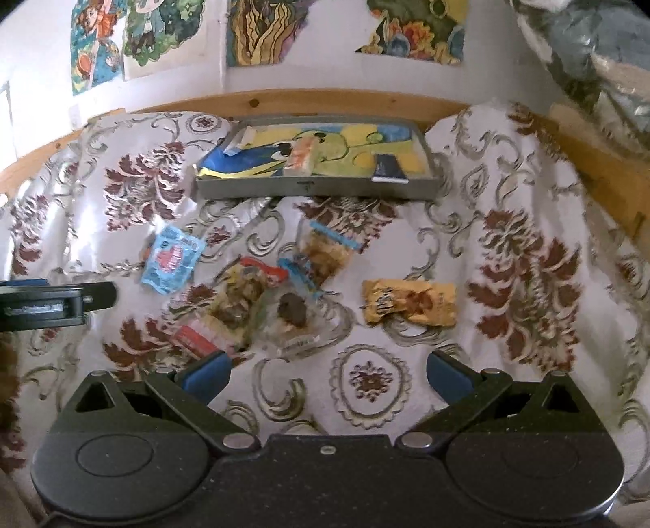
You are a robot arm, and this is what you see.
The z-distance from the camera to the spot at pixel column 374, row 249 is 363 millimeters.
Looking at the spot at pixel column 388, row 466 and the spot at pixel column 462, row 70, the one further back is the spot at pixel column 462, row 70.
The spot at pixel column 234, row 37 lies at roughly 494 millimeters from the camera.
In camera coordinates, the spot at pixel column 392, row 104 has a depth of 522 millimeters.
